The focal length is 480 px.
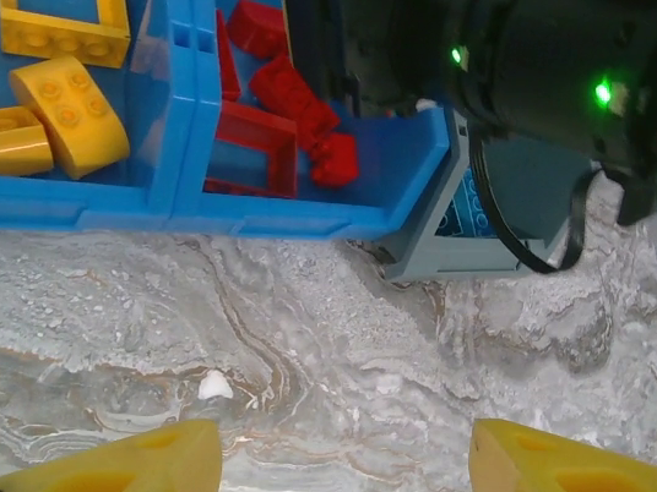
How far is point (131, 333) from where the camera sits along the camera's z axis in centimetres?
27.9

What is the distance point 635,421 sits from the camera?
1.638 feet

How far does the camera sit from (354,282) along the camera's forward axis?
36.7 centimetres

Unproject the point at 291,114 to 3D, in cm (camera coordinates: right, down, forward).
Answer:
(-2.7, -9.4, 35.0)

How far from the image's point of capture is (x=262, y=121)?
322mm

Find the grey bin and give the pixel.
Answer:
(455, 234)

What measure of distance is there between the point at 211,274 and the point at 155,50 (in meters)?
0.14

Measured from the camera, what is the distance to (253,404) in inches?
11.92

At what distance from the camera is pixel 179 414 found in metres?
0.28

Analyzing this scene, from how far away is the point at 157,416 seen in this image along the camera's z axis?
10.78 inches

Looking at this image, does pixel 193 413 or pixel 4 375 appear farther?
pixel 193 413

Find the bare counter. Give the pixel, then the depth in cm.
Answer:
(345,338), 34.9 cm

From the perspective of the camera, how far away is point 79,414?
255mm

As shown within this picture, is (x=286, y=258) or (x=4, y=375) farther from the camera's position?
(x=286, y=258)

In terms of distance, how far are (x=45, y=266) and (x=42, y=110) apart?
3.26 inches

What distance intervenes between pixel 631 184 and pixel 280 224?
0.649 ft

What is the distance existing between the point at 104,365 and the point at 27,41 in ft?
0.61

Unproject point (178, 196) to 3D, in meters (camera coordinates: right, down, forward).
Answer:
(-0.076, -0.025, 0.246)

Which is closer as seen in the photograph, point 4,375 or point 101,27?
point 4,375
